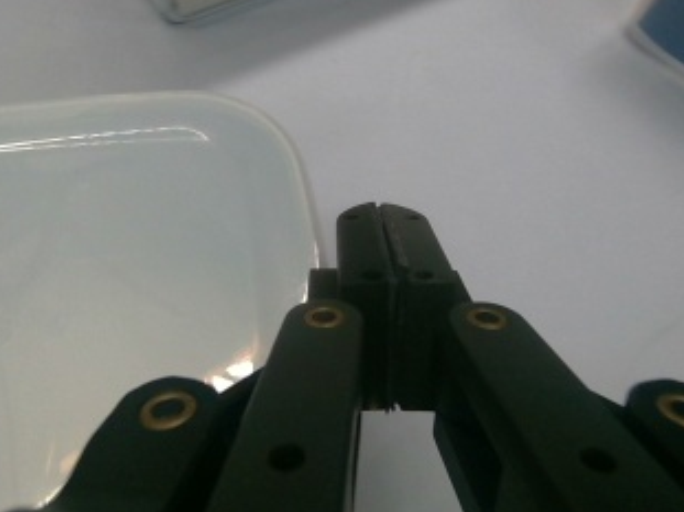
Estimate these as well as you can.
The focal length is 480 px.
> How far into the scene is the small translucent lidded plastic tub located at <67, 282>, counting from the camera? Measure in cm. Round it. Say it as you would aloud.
sixteen centimetres
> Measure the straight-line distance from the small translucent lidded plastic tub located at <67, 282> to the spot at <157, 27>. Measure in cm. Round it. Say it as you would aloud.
twelve centimetres
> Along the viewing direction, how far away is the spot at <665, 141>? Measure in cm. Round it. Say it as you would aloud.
twenty centimetres
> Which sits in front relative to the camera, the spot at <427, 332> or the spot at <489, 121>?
the spot at <427, 332>
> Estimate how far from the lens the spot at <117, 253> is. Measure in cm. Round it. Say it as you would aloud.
sixteen centimetres
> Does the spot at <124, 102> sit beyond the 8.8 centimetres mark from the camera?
yes
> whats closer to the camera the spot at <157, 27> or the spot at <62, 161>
the spot at <62, 161>
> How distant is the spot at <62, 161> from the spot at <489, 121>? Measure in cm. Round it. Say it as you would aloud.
seventeen centimetres
